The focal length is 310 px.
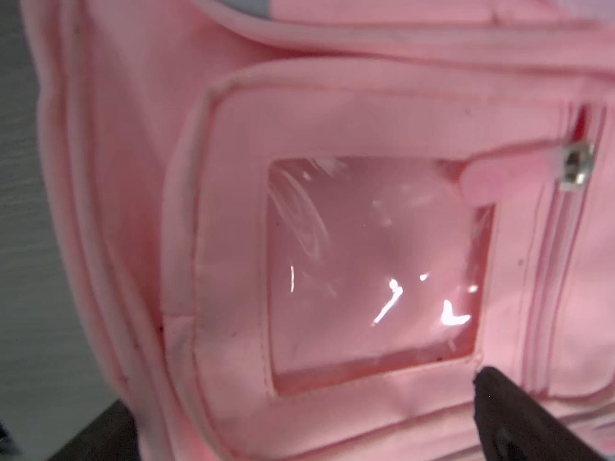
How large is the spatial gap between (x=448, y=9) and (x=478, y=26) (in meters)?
0.011

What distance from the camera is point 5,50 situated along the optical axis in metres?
0.179

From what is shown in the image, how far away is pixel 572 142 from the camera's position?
0.107 metres

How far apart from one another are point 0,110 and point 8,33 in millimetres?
46

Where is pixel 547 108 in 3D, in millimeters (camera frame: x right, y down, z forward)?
(82, -39, 102)

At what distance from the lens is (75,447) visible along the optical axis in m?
0.072

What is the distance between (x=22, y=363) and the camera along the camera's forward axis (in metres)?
0.286

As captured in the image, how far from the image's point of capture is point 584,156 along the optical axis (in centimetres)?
10.8

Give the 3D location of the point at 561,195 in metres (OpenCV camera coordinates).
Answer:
(0.095, -0.012, 0.114)

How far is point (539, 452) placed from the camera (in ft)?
0.232

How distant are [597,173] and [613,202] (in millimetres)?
16

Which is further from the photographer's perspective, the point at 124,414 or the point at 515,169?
the point at 515,169

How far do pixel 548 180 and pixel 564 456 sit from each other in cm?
8.4

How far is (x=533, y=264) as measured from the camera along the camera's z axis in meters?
0.124

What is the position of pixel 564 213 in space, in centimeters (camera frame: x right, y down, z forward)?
(9.9, -0.6, 11.6)

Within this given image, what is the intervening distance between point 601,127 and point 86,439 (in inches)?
6.91

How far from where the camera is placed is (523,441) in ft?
0.250

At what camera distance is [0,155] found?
0.208 m
